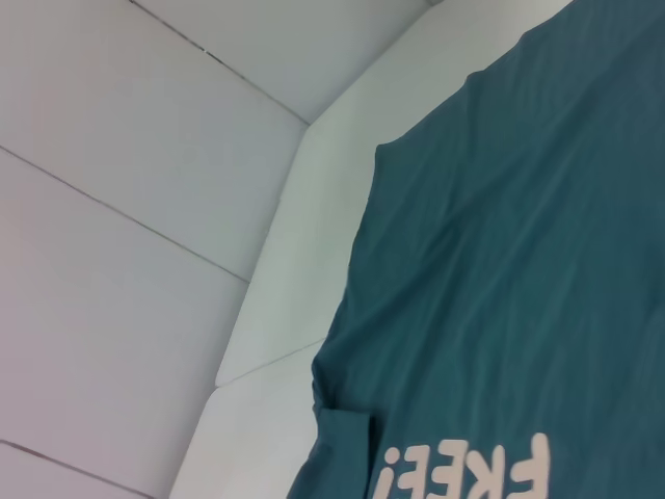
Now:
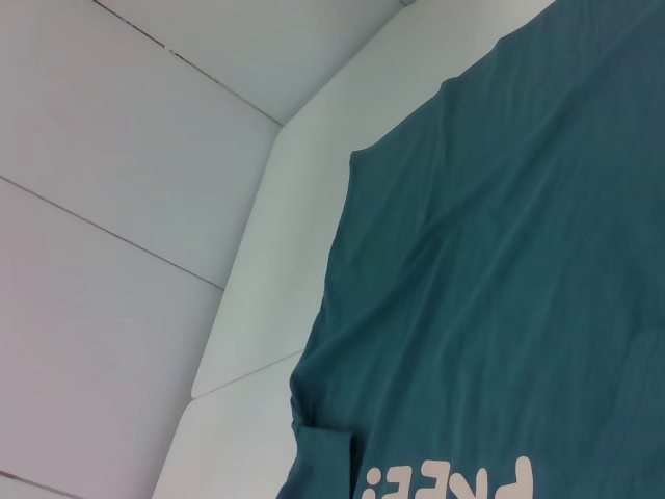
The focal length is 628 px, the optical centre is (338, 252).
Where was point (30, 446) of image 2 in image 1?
[59, 428]
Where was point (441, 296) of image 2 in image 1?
[461, 283]
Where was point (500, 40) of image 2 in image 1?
[524, 33]
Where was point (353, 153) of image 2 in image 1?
[379, 146]
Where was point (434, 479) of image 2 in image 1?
[451, 457]
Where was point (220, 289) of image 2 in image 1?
[246, 282]
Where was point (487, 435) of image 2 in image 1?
[504, 413]
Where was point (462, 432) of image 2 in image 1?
[480, 412]
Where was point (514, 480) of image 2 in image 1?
[530, 456]
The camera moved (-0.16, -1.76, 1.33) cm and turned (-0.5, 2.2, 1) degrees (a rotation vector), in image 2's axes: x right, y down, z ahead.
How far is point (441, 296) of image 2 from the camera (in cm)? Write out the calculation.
Same point in image 1: (461, 283)
Lens distortion: small
Without the rotation = (461, 283) rotated by (0.5, -2.2, -1) degrees = (437, 275)
Shift in y = 275 − 296 = -21 px
Pixels from centre = 275 − 252 = 23 px
Depth = (focal length × move down − pixels from centre × move ahead) ÷ shift = (628 × (-1.76) − 23 × 1.33) ÷ (-21) = (-1105.28 − 30.59) ÷ (-21) = -1135.87 ÷ (-21) = 54.1 cm
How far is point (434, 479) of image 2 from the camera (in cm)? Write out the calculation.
Same point in image 1: (451, 457)
Lens distortion: small
Without the rotation = (451, 457) rotated by (0.5, -2.2, -1) degrees = (429, 448)
Shift in y = 448 − 479 = -31 px
Pixels from centre = 448 − 252 = 196 px
Depth = (focal length × move down − pixels from centre × move ahead) ÷ shift = (628 × (-1.76) − 196 × 1.33) ÷ (-31) = (-1105.28 − 260.68) ÷ (-31) = -1365.96 ÷ (-31) = 44.1 cm
